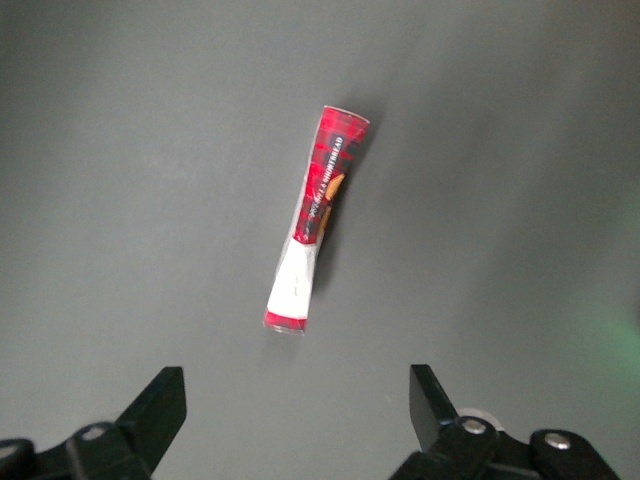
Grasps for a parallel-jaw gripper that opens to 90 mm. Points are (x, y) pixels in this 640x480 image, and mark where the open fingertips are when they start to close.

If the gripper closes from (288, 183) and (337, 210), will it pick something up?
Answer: Yes

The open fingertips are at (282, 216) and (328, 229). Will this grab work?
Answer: Yes

